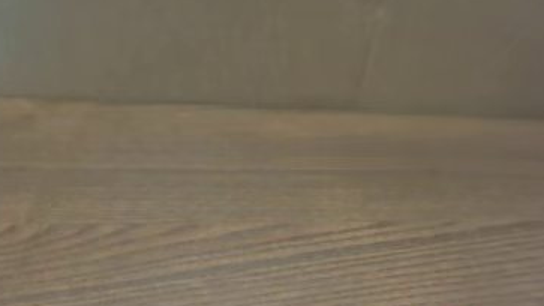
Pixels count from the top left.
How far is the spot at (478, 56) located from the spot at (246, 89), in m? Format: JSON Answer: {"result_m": 0.346}
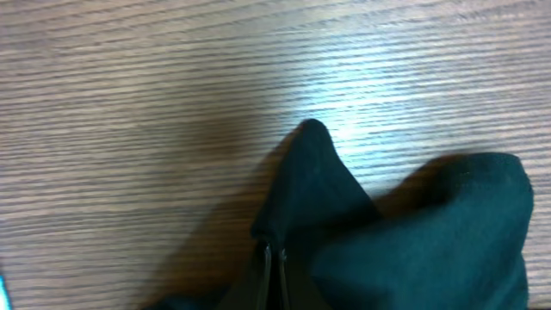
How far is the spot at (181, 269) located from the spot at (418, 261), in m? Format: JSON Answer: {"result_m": 0.117}
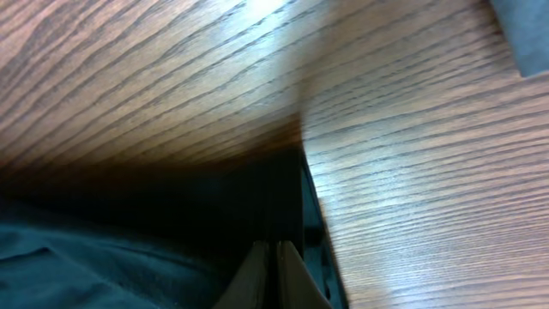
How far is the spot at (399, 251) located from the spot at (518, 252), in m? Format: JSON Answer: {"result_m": 0.079}
